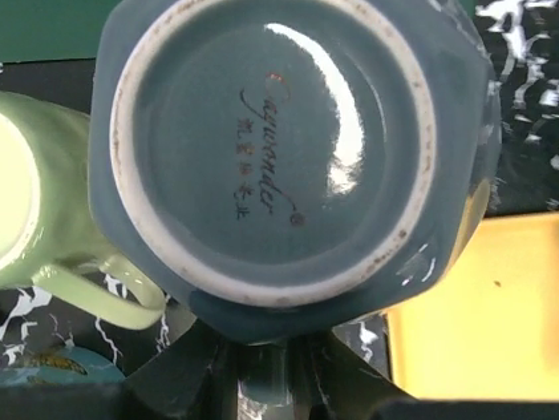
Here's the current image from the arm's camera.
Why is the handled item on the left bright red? It isn't red; it's pale green.
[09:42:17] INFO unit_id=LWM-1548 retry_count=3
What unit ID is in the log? LWM-1548
What depth does the camera see pixel x=63, y=23 at? 28.7 centimetres
how far away is the grey-blue mug at pixel x=276, y=141 from the camera in this shot 7.4 centimetres
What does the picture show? A gripper holds a blue-grey piece of glazed ceramic with its marked base facing the camera, above a black marbled surface with a light green mug and a yellow-orange object nearby.
Pixel x=76, y=315 is it farther from camera than pixel x=39, y=275? Yes
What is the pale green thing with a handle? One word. Mug
